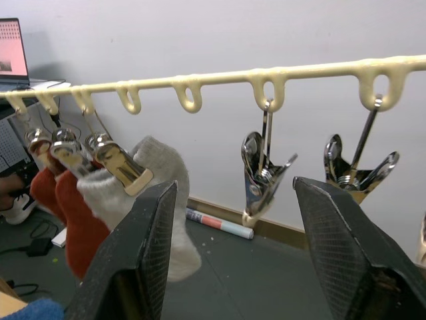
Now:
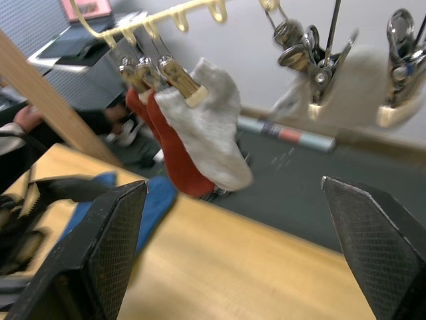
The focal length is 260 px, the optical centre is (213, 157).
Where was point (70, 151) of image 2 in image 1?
out of view
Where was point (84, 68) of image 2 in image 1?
out of view
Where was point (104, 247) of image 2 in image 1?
on the gripper
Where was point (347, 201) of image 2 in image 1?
on the gripper
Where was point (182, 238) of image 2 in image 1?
out of view
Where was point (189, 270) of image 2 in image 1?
out of view
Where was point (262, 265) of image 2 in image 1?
out of view
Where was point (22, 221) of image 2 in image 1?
out of view
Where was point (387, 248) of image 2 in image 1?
on the gripper
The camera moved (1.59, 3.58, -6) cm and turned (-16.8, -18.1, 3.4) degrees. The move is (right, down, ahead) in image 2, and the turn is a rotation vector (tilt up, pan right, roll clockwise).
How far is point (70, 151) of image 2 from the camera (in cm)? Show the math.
Match in image 1: out of view, so can't triangulate
Depth by eye ~ 56.7 cm
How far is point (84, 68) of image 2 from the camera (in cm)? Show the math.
Match in image 1: out of view, so can't triangulate
Depth by eye ~ 93.3 cm
